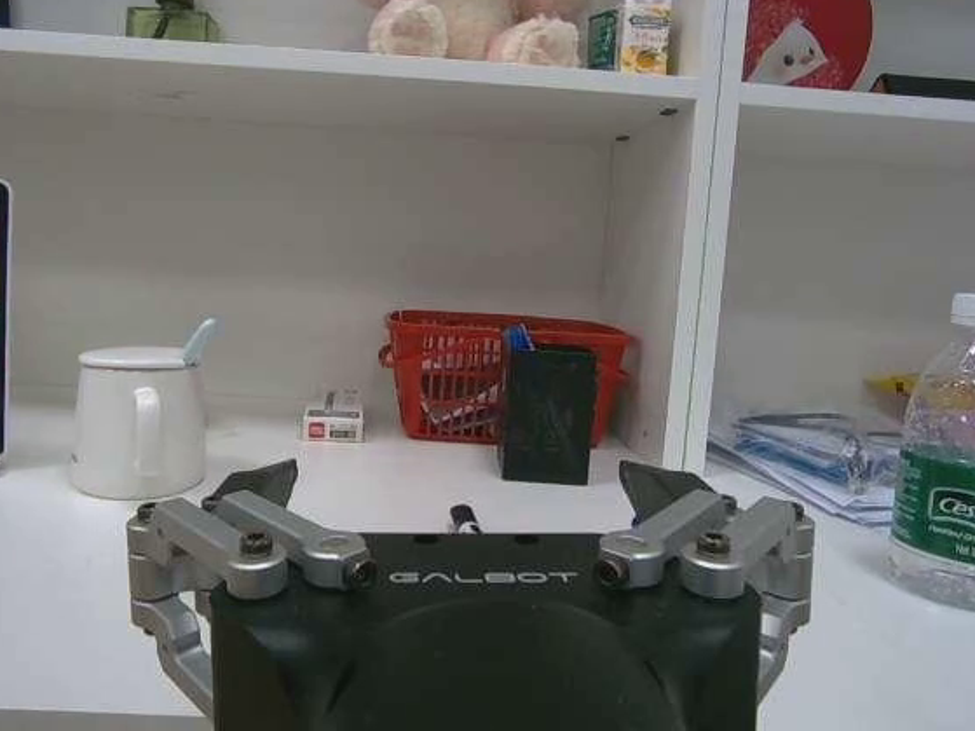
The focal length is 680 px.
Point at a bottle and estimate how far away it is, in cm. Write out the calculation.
Position in the image: (173, 20)
Edges: (129, 8), (205, 13)
Size in pixels = √((205 − 129)² + (13 − 8)²) = 76 px
True size ≈ 8.1 cm
Distance = focal length × true size ÷ size in pixels = 680 × 8.1 ÷ 76 = 72.5 cm
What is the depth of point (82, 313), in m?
0.794
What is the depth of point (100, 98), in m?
0.703
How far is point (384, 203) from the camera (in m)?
0.788
